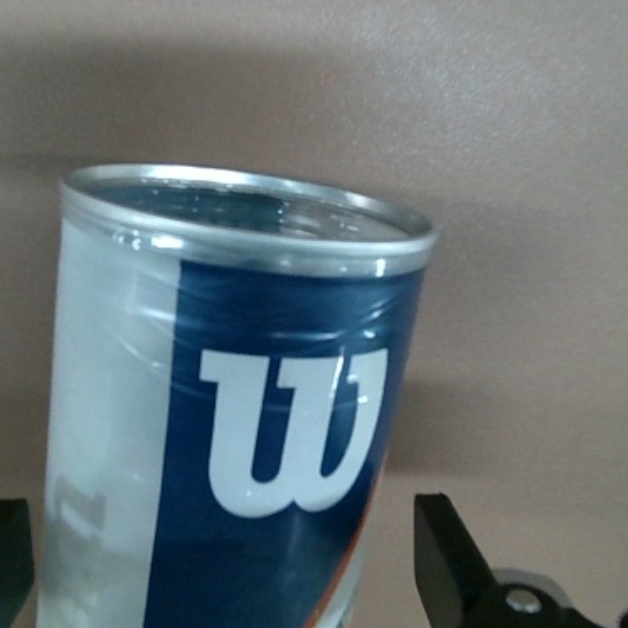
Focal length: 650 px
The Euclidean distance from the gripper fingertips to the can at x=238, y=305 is 84 millimeters.
